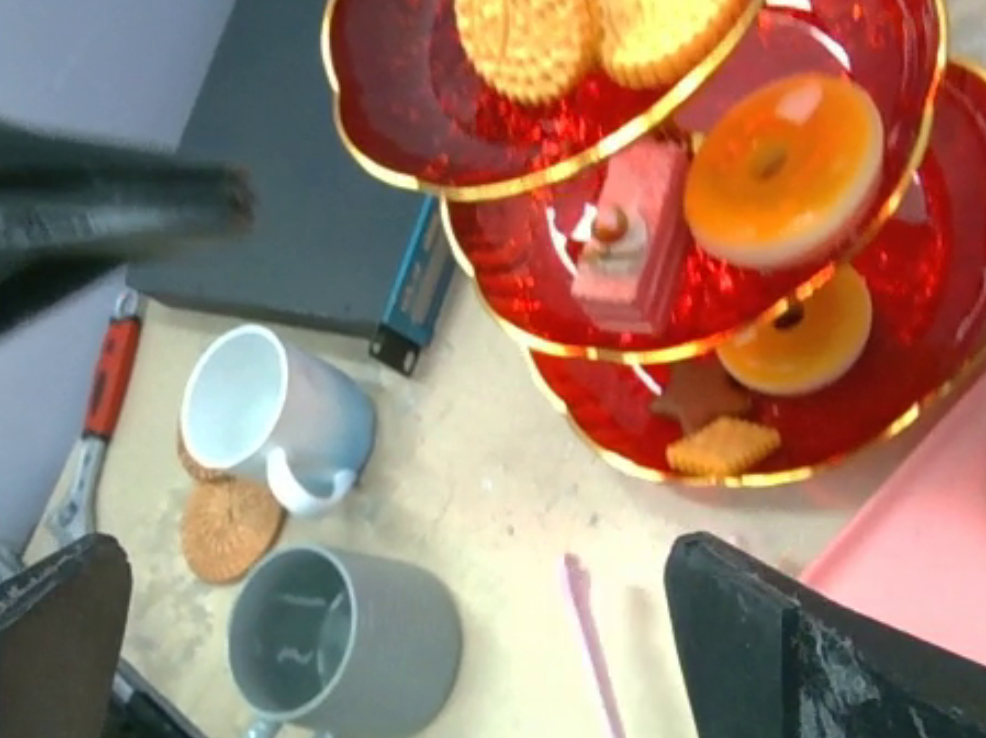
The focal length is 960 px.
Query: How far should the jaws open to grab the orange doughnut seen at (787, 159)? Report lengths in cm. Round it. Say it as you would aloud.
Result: seven centimetres
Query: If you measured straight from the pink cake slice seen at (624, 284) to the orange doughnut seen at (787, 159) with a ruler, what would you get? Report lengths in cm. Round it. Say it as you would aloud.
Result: seven centimetres
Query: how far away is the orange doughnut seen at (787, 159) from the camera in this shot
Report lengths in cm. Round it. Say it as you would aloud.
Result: thirty-two centimetres
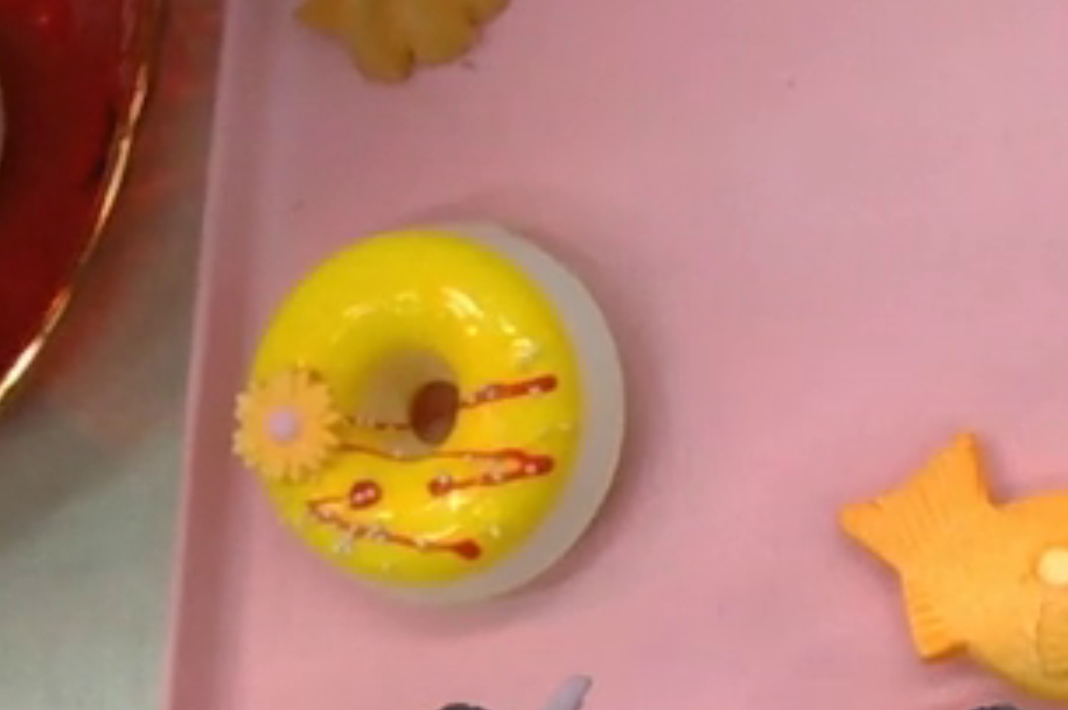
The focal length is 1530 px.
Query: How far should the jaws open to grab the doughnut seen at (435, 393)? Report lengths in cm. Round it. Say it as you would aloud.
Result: seven centimetres
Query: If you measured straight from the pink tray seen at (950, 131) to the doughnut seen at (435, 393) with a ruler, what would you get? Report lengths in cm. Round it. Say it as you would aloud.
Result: ten centimetres
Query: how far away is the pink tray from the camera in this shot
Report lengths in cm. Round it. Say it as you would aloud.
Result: twenty-eight centimetres
